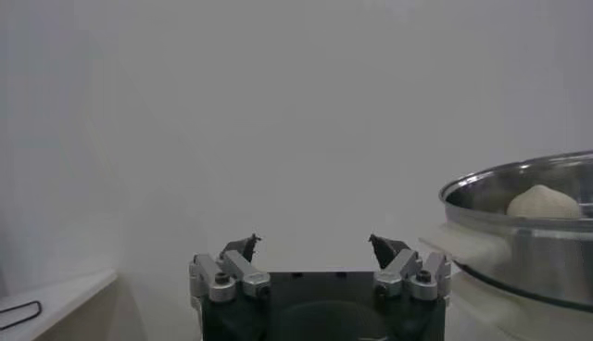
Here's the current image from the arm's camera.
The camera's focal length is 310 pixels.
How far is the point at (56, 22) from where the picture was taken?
The camera is 23 inches from the point at (56, 22).
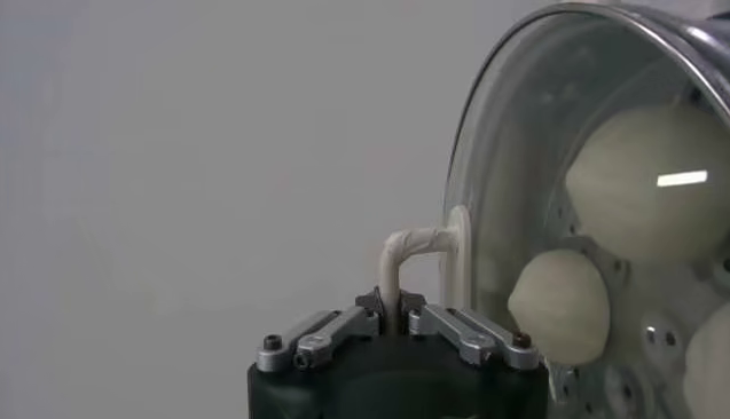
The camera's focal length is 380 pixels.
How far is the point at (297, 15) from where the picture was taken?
The camera is 18 inches from the point at (297, 15).
